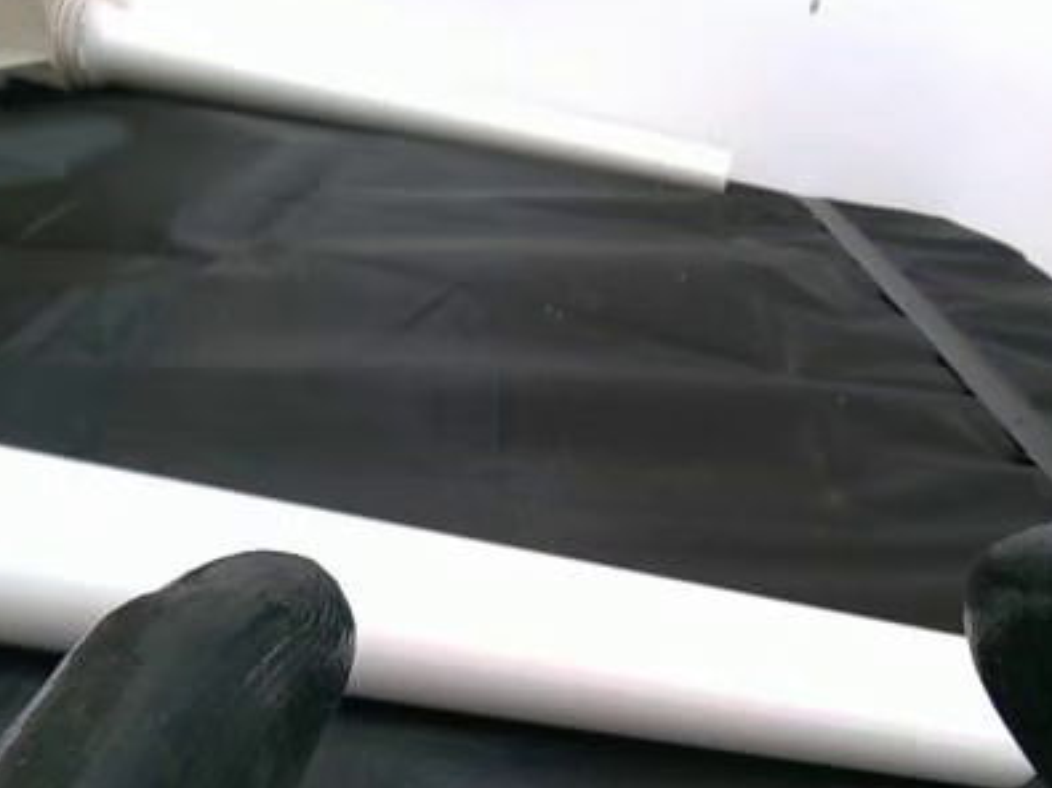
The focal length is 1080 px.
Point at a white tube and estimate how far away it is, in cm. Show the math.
Pixel: (105, 43)
Endpoints: (55, 31), (670, 183)
Size in pixels = sqrt((670 - 55)^2 + (183 - 31)^2) = 634 px
True size: about 34.0 cm
Depth = focal length * true size / size in pixels = 1080 * 34.0 / 634 = 57.9 cm
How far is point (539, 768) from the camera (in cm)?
17.5
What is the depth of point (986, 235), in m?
0.627
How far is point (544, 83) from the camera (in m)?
0.616
